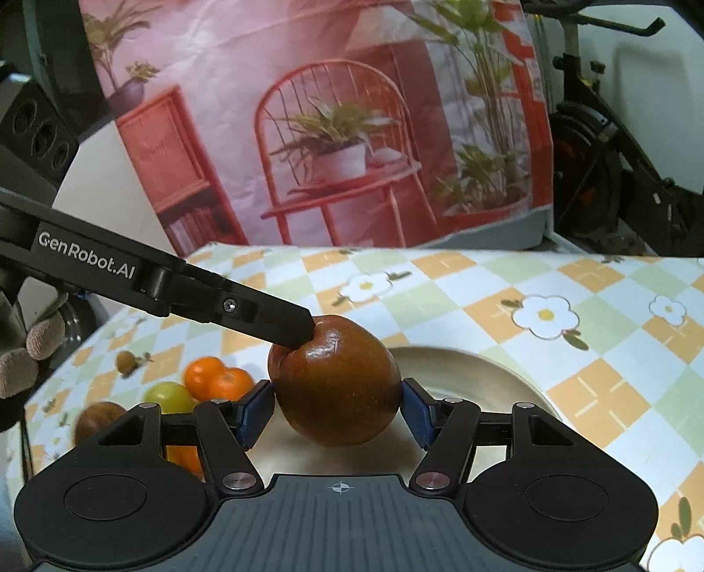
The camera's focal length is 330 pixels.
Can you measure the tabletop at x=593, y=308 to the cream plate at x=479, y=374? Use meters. It's about 0.133m.
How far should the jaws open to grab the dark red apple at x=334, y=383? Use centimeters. Close to 5.1cm.
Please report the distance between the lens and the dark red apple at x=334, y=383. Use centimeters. Depth: 12.0cm.
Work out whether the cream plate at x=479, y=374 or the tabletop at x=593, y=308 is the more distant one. The tabletop is the farther one.
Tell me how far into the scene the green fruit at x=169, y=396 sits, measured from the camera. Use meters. The depth is 0.217m.
